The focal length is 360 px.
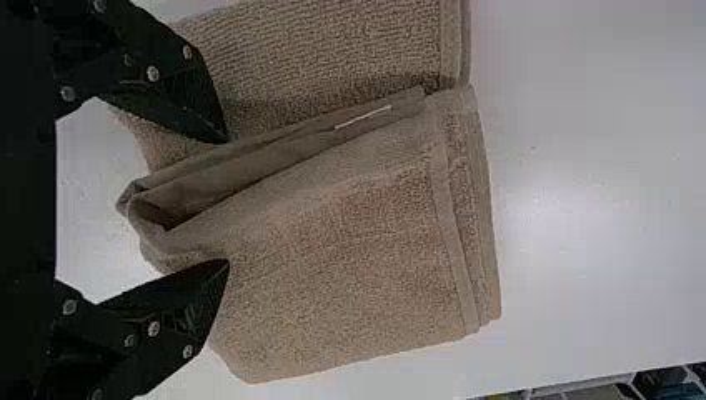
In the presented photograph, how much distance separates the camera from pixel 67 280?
241 millimetres

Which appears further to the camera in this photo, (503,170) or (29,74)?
(503,170)

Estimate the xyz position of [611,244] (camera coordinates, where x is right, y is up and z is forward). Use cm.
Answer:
(19.5, -3.5, 27.5)

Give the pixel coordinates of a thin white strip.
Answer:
(362,117)

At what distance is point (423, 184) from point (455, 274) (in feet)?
0.210

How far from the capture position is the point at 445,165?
178 millimetres

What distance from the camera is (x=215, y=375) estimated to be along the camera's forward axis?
0.306 meters

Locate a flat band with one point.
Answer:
(453, 225)

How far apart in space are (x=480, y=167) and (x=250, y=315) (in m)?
0.155

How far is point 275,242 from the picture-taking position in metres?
0.197

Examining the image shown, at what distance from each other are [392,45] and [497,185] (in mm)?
119

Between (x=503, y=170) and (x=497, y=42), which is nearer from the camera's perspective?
(x=497, y=42)

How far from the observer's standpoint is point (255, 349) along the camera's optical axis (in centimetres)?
22.5

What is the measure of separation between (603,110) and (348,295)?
0.191 m

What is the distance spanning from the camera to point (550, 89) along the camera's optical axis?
0.207m

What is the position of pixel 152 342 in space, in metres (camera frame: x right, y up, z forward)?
(-0.076, -0.053, 0.132)

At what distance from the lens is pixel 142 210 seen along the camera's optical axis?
0.188 m

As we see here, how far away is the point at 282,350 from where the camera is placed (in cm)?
22.9
